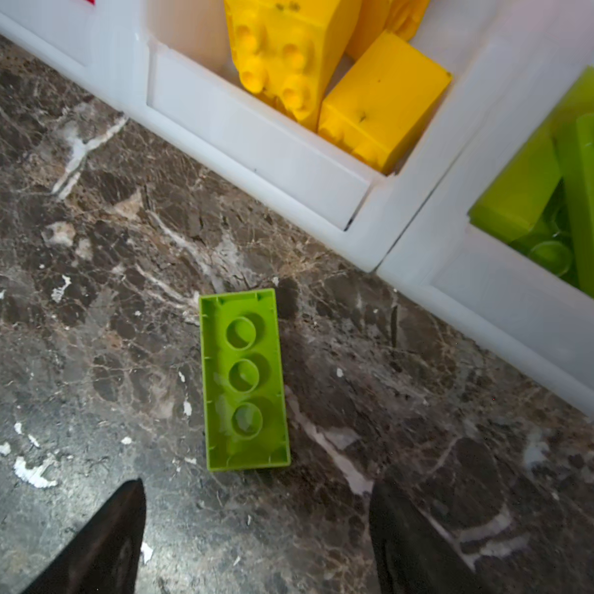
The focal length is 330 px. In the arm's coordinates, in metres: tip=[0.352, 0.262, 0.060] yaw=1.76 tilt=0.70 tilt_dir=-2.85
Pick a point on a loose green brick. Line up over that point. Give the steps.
Loose green brick: pixel (244, 379)
Going straight down, the gripper lands at: (258, 472)
Offset right in the picture ≈ -0.006 m
Offset up in the picture ≈ 0.032 m
Picture right, in the arm's axes = (cos(yaw), sin(yaw)) = (cos(1.76), sin(1.76)) = (-0.188, 0.982)
Picture up, in the arm's axes = (-sin(yaw), cos(yaw)) = (-0.982, -0.188)
Move = offset right * picture right + offset up * picture up = -0.006 * (-0.188, 0.982) + 0.032 * (-0.982, -0.188) = (-0.030, -0.012) m
New position = tip + move = (0.352, 0.262) + (-0.030, -0.012) = (0.322, 0.250) m
Distance to move = sqrt((-0.030)^2 + (-0.012)^2) = 0.032 m
Lined up already (within 0.02 m)? 0.032 >= 0.02, so no
